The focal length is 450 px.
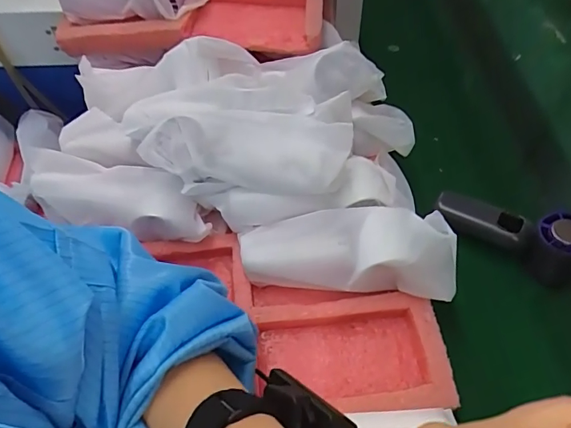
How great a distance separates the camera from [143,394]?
27.3cm

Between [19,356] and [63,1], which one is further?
[63,1]

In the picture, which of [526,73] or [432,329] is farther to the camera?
[526,73]

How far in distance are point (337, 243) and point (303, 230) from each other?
0.114ft

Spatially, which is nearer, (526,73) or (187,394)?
(187,394)

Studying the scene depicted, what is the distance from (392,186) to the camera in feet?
1.404

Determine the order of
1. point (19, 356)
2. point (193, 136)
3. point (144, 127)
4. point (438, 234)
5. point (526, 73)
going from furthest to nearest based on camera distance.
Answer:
point (526, 73)
point (144, 127)
point (193, 136)
point (438, 234)
point (19, 356)

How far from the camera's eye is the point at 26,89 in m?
0.803

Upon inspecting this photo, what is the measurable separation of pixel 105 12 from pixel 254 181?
30.5 centimetres

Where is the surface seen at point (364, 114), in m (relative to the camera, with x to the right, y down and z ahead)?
(0.084, -0.105, 0.467)

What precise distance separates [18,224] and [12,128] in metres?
0.711

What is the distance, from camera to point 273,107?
42.8 centimetres

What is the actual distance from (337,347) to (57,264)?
0.253m

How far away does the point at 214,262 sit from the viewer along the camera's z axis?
0.445 meters

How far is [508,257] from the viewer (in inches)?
17.92

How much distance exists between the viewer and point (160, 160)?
0.413 m

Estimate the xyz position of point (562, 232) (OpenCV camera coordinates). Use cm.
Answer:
(26.3, 1.8, 41.0)

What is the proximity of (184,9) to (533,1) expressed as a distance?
72.0 cm

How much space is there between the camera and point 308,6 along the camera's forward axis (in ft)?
1.731

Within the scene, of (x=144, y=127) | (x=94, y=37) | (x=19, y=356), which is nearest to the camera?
(x=19, y=356)

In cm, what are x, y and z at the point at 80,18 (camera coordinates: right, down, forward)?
(-25.6, -24.4, 56.9)

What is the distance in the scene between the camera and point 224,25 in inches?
21.61

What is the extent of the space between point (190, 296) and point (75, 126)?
0.915 ft
